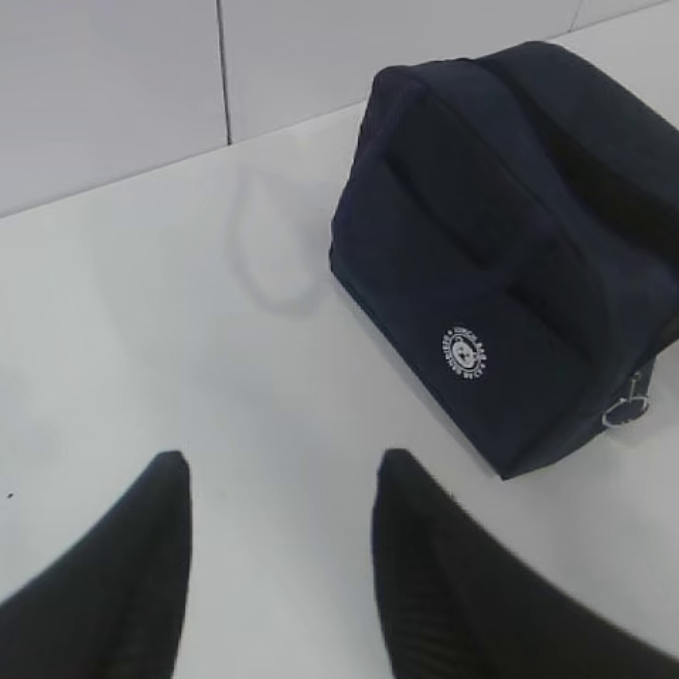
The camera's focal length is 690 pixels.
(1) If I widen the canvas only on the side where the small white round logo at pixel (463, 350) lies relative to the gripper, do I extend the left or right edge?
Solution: Right
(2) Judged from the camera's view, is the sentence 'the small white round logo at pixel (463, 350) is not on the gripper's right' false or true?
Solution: False
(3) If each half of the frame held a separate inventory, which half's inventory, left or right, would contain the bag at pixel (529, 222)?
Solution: Right
